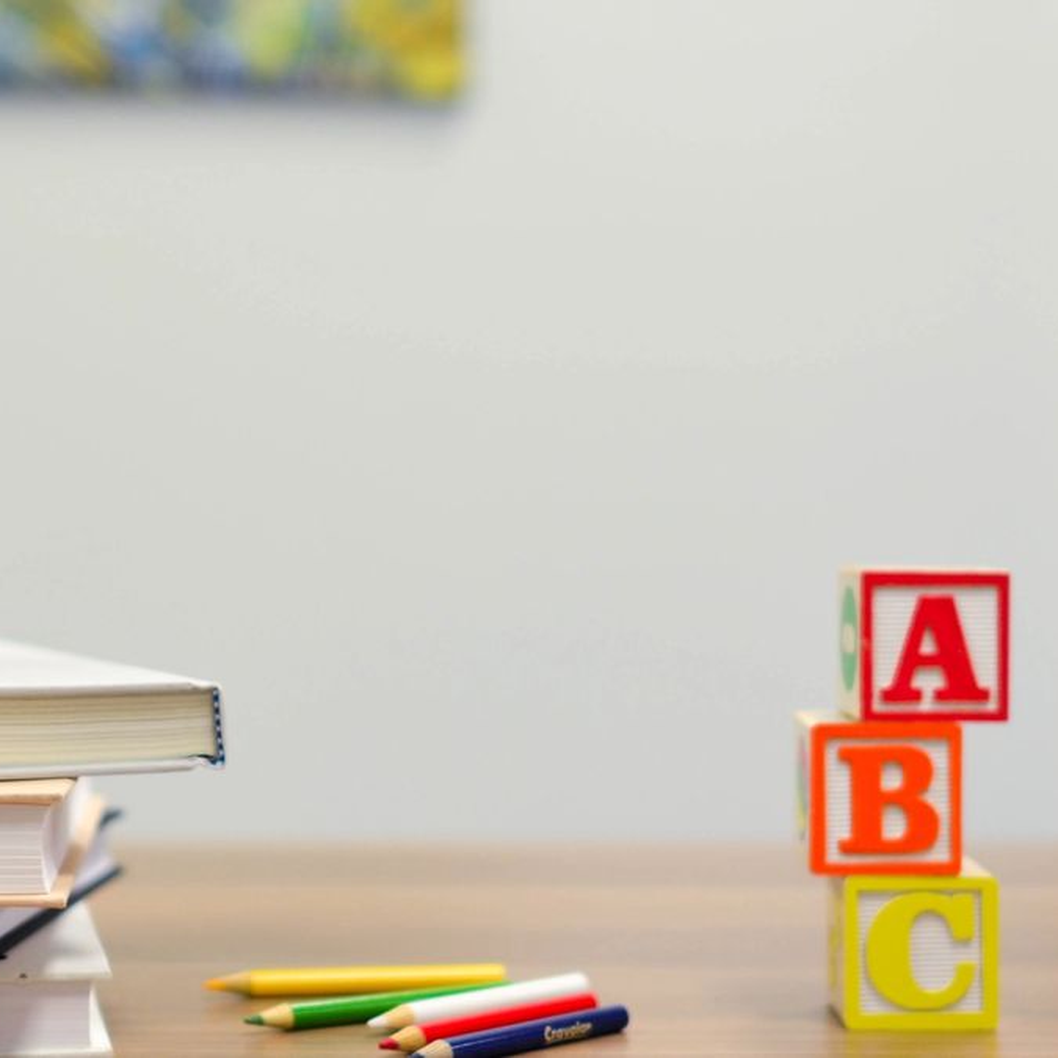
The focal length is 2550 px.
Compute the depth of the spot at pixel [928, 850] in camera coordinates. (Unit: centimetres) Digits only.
77.0
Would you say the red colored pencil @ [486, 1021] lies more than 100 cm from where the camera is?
No
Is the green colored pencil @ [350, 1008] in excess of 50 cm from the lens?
Yes
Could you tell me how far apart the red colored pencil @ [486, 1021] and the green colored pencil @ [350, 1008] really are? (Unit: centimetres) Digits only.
4.2
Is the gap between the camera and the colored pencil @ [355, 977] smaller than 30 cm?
No
